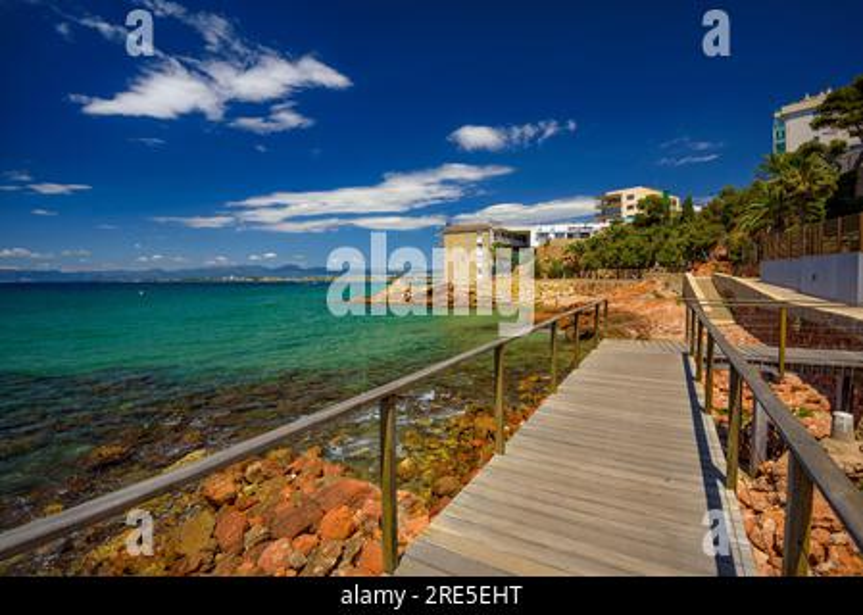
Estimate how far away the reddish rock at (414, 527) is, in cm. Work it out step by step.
Opposite edges: (398, 522), (429, 522)
Physical span ≈ 33.2 cm
Span in pixels = 429 - 398 = 31 px
Focal length ≈ 450 px
Depth = focal length × physical span / span in pixels = 450 × 33.2 / 31 = 481.9 cm
